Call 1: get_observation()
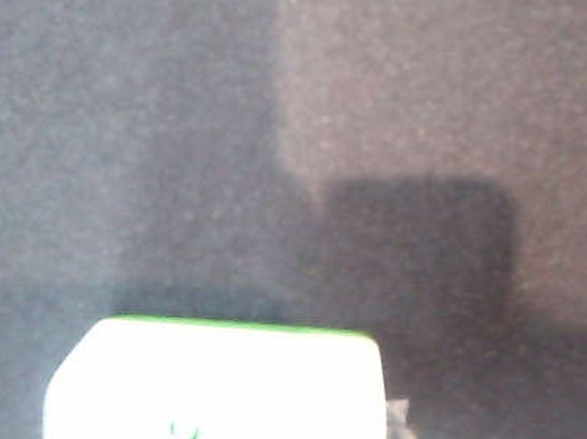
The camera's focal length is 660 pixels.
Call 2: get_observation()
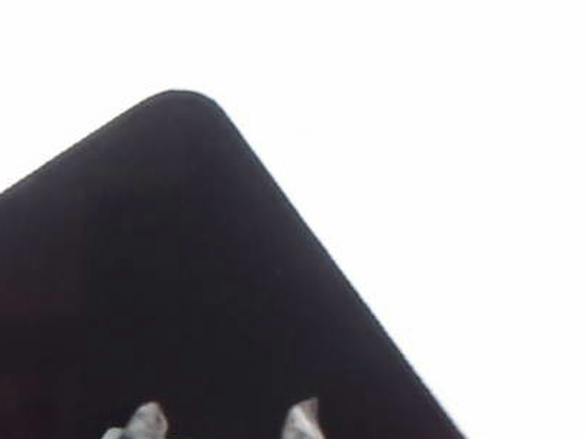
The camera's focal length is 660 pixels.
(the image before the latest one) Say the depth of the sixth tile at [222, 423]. 8.3 cm
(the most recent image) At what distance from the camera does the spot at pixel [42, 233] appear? 16.7 cm
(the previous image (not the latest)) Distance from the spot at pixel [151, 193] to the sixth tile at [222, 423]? 3.6 cm
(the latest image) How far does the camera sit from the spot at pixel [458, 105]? 18.7 cm
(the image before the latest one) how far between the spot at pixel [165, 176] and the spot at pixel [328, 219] 2.6 cm
